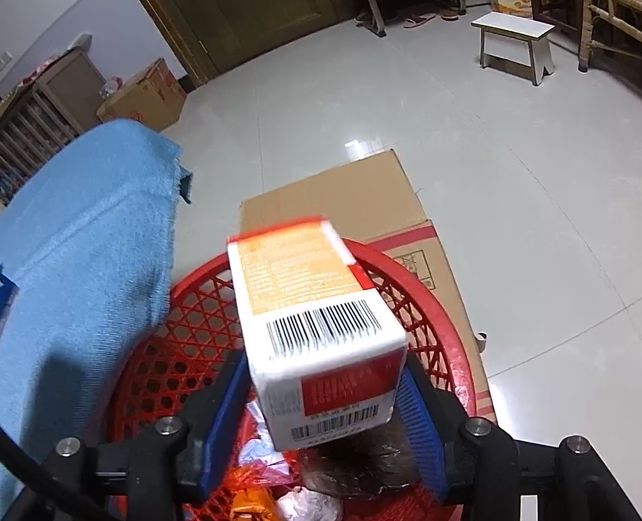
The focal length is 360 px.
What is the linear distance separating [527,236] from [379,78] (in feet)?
3.364

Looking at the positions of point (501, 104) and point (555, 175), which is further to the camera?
point (501, 104)

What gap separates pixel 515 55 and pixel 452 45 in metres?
0.455

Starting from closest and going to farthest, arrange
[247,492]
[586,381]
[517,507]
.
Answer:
[517,507] < [247,492] < [586,381]

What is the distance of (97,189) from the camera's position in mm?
323

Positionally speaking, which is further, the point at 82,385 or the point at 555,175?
the point at 555,175

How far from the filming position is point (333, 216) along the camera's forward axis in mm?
413

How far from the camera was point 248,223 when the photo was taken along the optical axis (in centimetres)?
45.4

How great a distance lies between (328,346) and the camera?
0.317 ft

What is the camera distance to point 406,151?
108.8 centimetres

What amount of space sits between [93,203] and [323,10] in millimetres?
2427

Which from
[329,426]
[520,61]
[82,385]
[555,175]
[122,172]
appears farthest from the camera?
[520,61]

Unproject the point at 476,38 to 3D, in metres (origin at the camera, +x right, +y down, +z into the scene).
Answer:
(0.774, -1.103, 1.386)

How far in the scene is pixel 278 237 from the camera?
139mm

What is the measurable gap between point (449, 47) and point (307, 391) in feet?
5.874

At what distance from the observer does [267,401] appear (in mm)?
96

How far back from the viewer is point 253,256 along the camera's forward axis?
0.130 metres

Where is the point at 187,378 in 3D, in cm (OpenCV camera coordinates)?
(-10.9, 9.6, 26.3)

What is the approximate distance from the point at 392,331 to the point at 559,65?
1629 millimetres

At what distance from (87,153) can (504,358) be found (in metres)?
0.845

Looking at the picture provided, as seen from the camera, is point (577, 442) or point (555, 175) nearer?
point (577, 442)

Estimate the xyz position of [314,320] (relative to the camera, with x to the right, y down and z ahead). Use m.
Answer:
(-0.002, 0.018, 0.104)

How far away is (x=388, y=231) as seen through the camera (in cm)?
38.1
